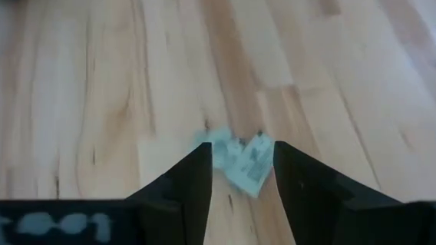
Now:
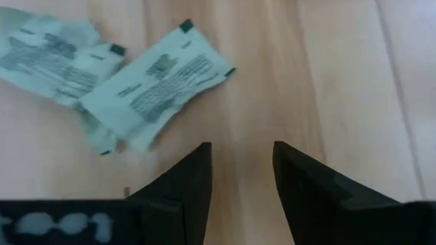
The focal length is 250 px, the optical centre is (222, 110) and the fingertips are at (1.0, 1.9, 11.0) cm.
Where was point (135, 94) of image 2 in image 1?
[247, 170]
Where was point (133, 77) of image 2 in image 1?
[244, 161]
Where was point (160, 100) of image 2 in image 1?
[259, 171]
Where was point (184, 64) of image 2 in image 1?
[264, 153]
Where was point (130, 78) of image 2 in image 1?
[243, 162]
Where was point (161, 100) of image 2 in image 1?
[259, 171]
